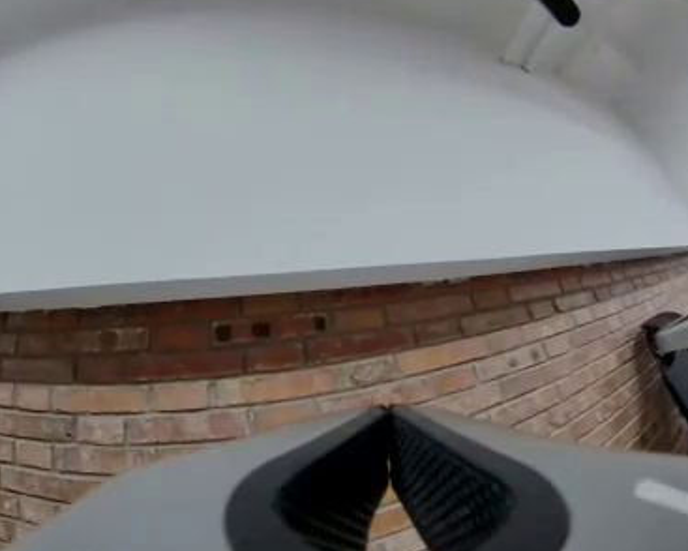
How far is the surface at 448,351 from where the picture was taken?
59.9cm
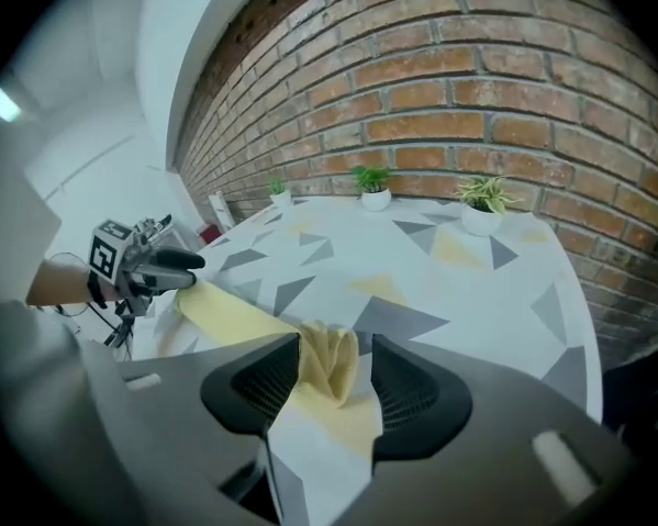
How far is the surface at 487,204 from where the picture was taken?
16.3cm
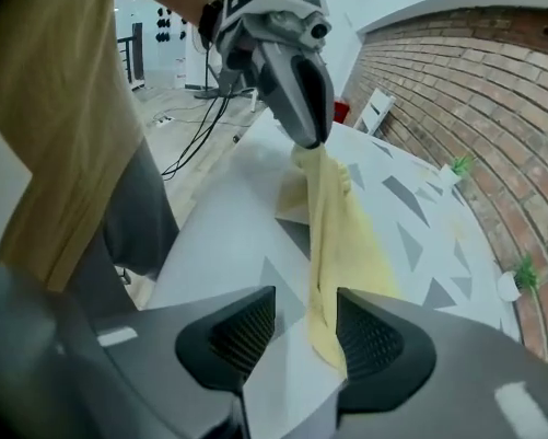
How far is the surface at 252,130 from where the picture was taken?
27.0cm
